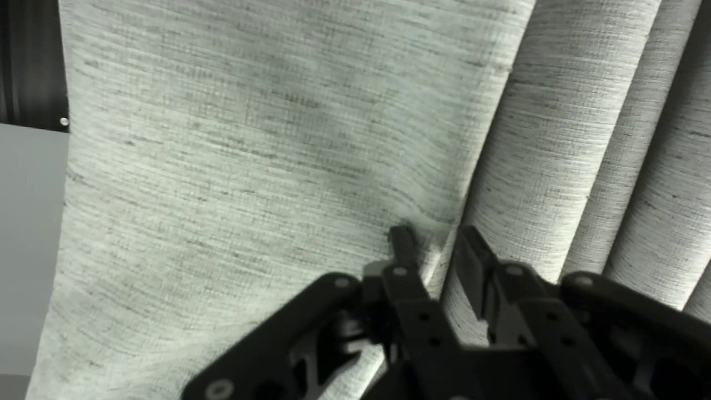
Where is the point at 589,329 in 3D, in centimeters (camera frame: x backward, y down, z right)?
(-11.8, 3.7, 6.7)

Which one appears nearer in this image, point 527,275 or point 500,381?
point 500,381

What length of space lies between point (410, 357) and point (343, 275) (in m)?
0.042

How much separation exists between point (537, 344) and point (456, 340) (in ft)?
0.058

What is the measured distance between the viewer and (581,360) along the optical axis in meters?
0.081

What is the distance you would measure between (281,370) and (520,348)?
5.7 cm

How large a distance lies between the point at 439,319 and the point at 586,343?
0.103 ft

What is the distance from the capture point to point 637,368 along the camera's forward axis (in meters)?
0.104

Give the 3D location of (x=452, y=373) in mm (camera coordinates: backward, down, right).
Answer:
(-77, 33, 18)

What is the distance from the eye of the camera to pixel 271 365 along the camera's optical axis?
0.088m

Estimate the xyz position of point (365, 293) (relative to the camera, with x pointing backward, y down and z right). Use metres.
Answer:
(-0.124, 0.028, 0.003)

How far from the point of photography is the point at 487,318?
136 millimetres

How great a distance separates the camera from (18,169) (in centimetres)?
140.3

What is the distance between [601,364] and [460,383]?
29 mm

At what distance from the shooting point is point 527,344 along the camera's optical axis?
96 mm

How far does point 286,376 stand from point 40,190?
175.3 cm

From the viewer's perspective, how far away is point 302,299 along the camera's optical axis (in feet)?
0.367

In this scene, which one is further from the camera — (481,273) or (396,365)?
(481,273)

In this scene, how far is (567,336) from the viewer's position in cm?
9.0

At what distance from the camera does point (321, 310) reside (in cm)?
10.7
